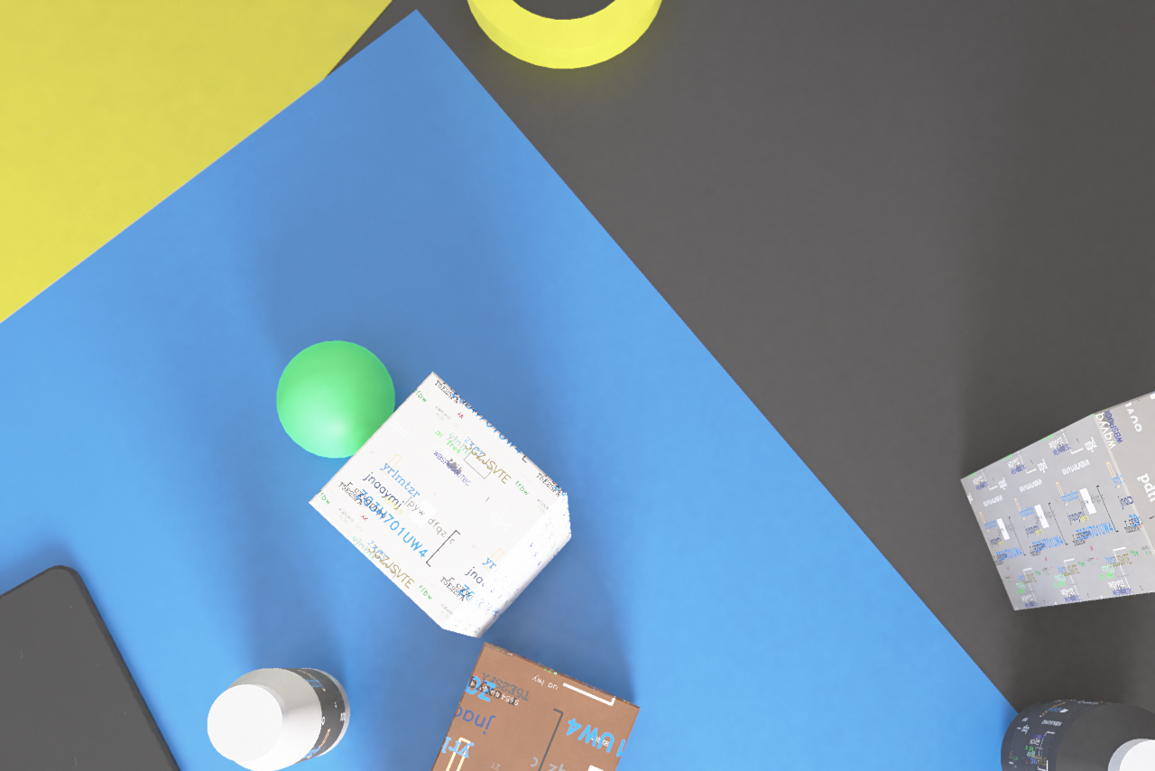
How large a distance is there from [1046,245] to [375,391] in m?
0.350

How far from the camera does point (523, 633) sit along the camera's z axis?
0.721m

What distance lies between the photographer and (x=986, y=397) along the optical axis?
0.742m

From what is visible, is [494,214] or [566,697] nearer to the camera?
[566,697]

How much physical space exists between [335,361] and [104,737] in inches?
8.35

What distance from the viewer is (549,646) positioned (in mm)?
719

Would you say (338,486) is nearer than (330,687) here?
Yes

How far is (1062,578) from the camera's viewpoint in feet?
2.089

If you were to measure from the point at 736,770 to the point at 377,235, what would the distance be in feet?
1.057

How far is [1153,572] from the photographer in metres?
0.538

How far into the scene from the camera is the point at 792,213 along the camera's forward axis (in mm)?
760

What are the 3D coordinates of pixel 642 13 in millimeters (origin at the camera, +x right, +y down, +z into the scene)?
(33, -191, 756)

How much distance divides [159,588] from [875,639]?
0.353 meters

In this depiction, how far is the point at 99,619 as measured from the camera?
0.716 metres

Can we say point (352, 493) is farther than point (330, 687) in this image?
No

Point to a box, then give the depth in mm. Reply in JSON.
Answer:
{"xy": [448, 509], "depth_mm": 540}

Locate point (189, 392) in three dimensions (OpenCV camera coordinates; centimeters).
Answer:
(-19.6, 0.3, 74.4)

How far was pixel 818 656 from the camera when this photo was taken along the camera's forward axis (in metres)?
0.718
